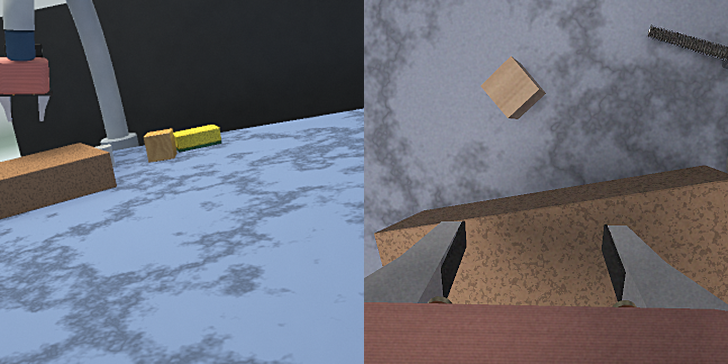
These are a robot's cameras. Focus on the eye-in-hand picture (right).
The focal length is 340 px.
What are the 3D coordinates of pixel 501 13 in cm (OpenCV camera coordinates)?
(-2.9, -11.2, 22.6)

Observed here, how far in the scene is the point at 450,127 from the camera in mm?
244

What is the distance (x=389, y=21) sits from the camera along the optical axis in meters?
0.239

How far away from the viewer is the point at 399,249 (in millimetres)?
199

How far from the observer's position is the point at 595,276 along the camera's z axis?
0.182 m

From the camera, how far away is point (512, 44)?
0.747 feet

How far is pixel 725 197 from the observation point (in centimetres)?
16.5

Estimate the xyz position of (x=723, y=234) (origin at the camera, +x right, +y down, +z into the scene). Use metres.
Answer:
(0.087, 0.026, 0.168)

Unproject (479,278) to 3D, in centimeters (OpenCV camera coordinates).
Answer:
(-3.8, 5.5, 19.4)

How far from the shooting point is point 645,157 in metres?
0.225

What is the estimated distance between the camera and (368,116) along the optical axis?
25.3 cm

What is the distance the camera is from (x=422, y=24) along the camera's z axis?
0.235 meters
